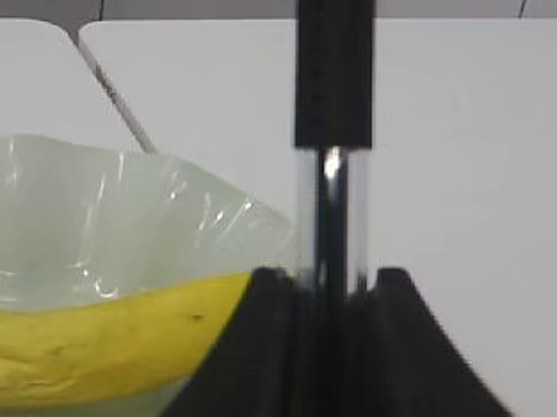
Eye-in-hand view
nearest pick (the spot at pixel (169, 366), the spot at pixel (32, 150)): the spot at pixel (169, 366)
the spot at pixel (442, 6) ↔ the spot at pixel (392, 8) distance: 0.141 m
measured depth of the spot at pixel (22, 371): 0.322 m
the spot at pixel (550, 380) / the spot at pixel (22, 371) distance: 0.239 m
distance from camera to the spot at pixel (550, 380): 0.418 m
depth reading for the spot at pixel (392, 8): 1.424 m
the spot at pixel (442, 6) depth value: 1.299 m
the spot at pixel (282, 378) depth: 0.091 m
